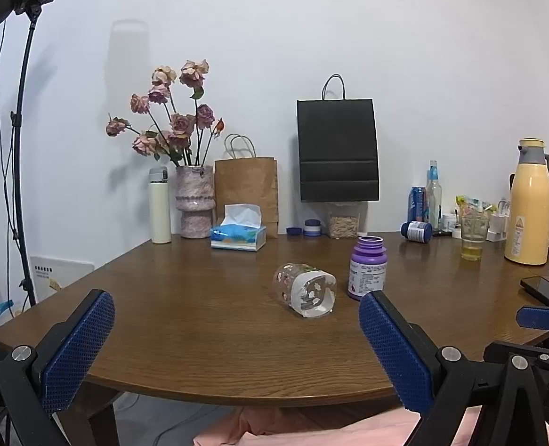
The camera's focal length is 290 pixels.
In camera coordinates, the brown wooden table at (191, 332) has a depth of 0.356 m.
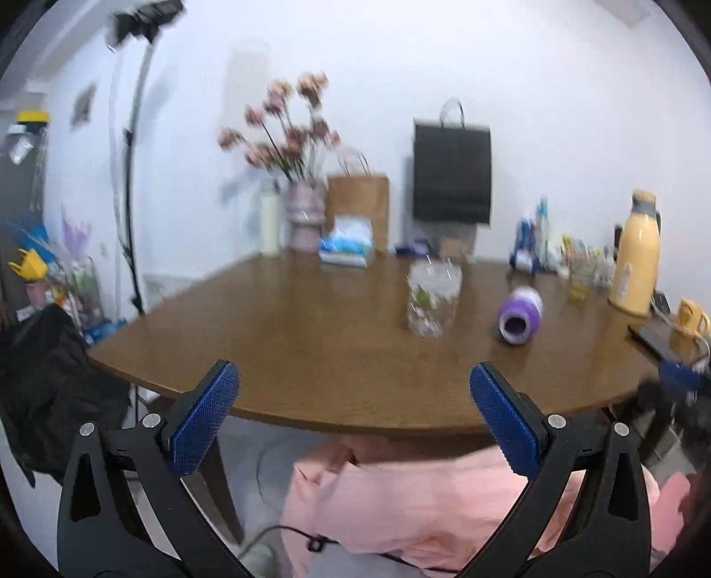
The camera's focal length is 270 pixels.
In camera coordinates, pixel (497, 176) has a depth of 0.850 m.
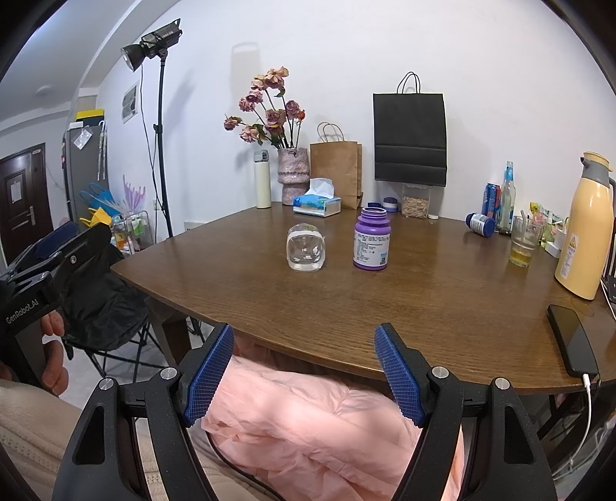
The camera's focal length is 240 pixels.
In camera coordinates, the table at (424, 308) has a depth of 0.284 m.
